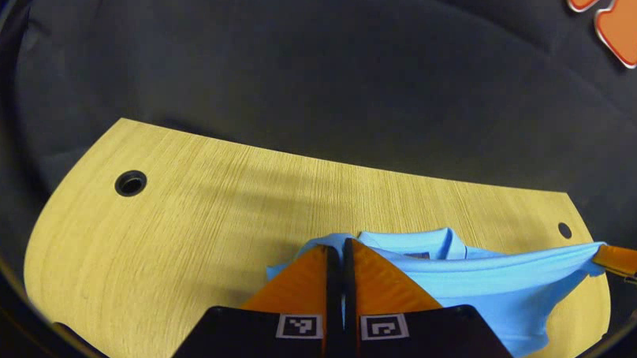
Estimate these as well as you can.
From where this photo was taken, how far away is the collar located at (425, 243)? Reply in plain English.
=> Seen from the camera, the collar located at (425, 243) lies at a depth of 13.2 inches.
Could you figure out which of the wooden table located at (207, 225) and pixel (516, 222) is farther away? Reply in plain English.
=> As for the wooden table located at (207, 225) and pixel (516, 222), the farther away is pixel (516, 222).
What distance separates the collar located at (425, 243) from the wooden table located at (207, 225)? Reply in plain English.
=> The distance from the collar located at (425, 243) to the wooden table located at (207, 225) is 12.0 inches.
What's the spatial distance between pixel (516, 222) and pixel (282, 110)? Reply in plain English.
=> The distance separating pixel (516, 222) and pixel (282, 110) is roughly 19.5 inches.
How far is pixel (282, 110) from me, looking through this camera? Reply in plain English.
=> The z-distance from the camera to pixel (282, 110) is 14.0 inches.
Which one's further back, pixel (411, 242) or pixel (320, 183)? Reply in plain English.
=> Between pixel (320, 183) and pixel (411, 242), the one that lies farther from the camera is pixel (320, 183).
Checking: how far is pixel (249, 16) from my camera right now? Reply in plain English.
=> Looking through the camera, pixel (249, 16) is about 9.3 inches away.
